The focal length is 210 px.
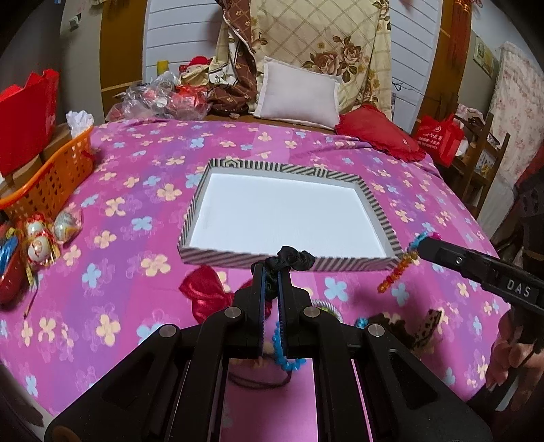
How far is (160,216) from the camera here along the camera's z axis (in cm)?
31.7

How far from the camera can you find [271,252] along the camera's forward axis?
11.61 inches

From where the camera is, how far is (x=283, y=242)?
1.025 feet

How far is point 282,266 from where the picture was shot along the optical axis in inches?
5.13

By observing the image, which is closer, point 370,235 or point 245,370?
point 245,370

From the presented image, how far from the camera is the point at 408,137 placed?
72.2 centimetres

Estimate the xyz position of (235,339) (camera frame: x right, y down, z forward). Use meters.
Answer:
(-0.012, 0.044, 0.069)

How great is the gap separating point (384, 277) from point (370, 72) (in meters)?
1.047

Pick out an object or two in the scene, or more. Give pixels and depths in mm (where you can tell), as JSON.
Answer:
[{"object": "blue bead bracelet", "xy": [278, 351]}, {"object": "beads", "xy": [396, 270]}, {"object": "striped box", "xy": [379, 213], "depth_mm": 353}, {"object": "red bag", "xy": [26, 122]}, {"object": "red bow", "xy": [204, 294], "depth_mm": 217}, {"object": "black scrunchie", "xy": [295, 260], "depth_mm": 146}]

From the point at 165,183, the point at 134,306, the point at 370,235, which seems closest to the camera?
the point at 134,306

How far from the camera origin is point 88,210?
11.43 inches

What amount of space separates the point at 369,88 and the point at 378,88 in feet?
0.173

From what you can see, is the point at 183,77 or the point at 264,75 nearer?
the point at 183,77

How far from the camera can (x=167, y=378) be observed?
0.046 metres

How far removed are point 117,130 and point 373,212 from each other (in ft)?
2.654

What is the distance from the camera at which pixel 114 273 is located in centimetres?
22.8

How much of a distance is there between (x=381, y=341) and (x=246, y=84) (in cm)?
101.2

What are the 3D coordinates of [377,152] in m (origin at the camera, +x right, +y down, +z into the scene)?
(0.406, -0.262, 0.683)
